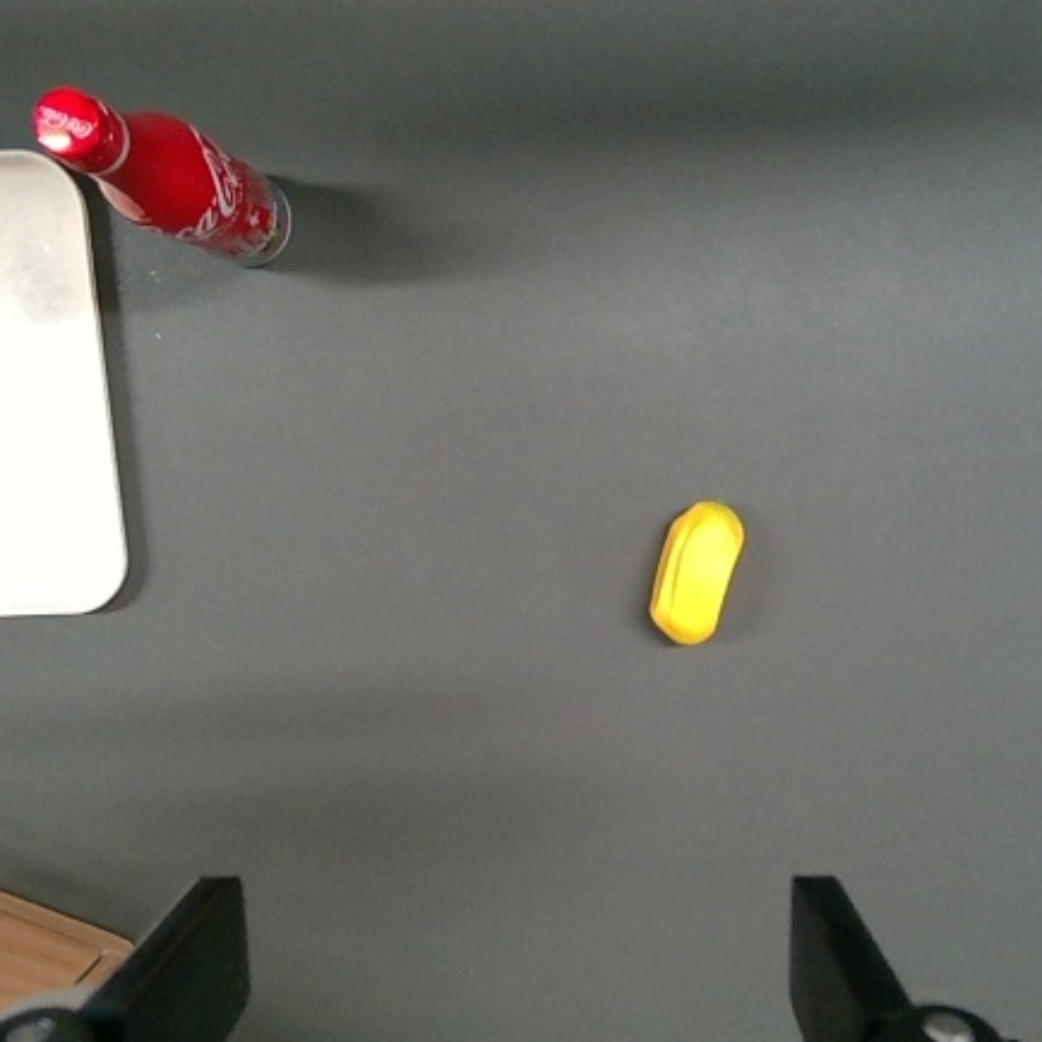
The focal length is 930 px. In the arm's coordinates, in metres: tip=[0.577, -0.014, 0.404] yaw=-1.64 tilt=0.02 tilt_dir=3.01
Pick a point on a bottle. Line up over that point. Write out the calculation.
Bottle: pixel (162, 174)
Where the gripper would land: (553, 564)
Gap right in the image: about -0.162 m
Gap up in the image: about 0.191 m
Image right, in the arm's axes = (cos(yaw), sin(yaw)) = (cos(-1.64), sin(-1.64)) = (-0.069, -0.998)
Image up, in the arm's axes = (-sin(yaw), cos(yaw)) = (0.998, -0.069)
Move = gap right * image right + gap up * image up = -0.162 * (-0.069, -0.998) + 0.191 * (0.998, -0.069) = (0.202, 0.148) m
New position = tip + move = (0.577, -0.014) + (0.202, 0.148) = (0.779, 0.134) m
Distance to move = sqrt(0.202^2 + 0.148^2) = 0.250 m
Lined up to begin with (within 0.02 m)? 0.250 >= 0.02, so no
